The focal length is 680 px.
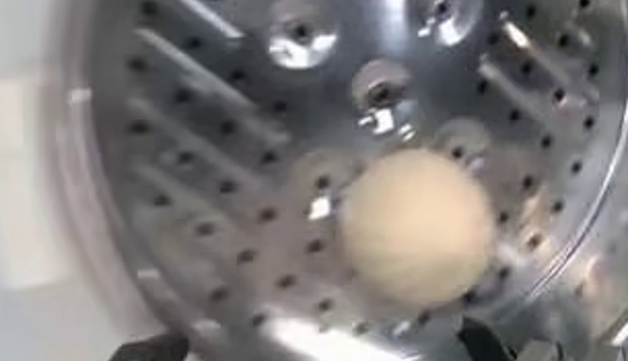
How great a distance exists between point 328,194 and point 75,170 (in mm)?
131

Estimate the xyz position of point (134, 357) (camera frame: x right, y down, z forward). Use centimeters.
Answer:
(-5.0, 5.0, 19.0)

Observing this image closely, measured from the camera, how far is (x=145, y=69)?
1.007 ft

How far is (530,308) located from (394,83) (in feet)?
0.437

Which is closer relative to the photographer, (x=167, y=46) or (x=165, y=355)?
(x=165, y=355)

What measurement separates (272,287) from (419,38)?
0.143m

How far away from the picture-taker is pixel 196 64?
314 millimetres

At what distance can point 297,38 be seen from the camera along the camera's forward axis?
1.061 feet

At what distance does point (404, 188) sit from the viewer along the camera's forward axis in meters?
0.308

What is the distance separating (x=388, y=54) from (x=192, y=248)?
13.4 cm

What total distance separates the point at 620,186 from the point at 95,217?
267 millimetres

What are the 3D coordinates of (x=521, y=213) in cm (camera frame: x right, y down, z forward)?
(11.0, 1.8, 36.7)

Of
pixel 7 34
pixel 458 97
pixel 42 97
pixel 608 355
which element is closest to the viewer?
pixel 608 355

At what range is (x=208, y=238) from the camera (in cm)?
33.0

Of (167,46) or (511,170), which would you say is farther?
(511,170)

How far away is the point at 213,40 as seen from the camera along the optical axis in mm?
313

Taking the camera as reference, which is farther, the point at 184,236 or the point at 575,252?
the point at 575,252

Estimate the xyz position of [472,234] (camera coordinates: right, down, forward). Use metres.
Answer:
(0.070, 0.024, 0.306)

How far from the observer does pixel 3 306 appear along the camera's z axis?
0.454 meters

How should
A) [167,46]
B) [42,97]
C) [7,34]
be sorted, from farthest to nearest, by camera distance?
[7,34] → [167,46] → [42,97]

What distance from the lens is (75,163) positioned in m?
0.253

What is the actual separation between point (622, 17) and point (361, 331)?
0.691ft

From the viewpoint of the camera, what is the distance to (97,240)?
0.260 m
